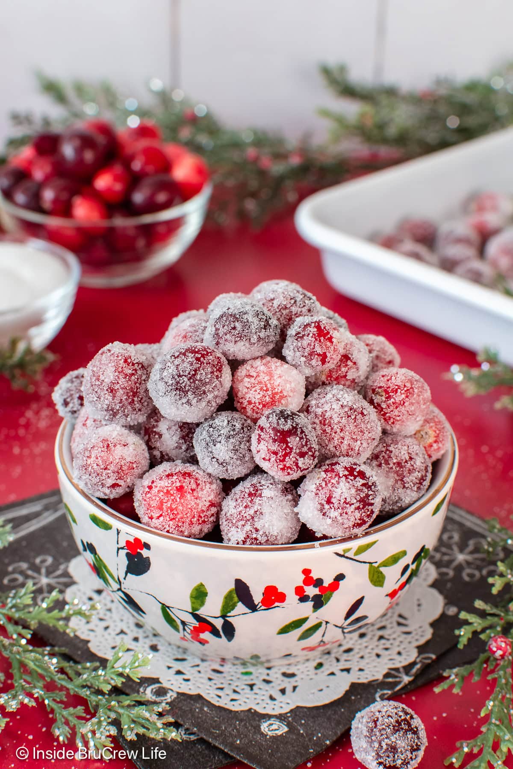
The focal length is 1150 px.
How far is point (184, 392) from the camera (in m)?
0.241
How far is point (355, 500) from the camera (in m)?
0.236
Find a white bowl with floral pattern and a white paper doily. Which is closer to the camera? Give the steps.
White bowl with floral pattern: at (252, 576), depth ≈ 23.8 cm
White paper doily: at (257, 675), depth ≈ 26.2 cm
Compare the depths: 23.8 < 26.2
Answer: white bowl with floral pattern
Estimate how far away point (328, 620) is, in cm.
25.1
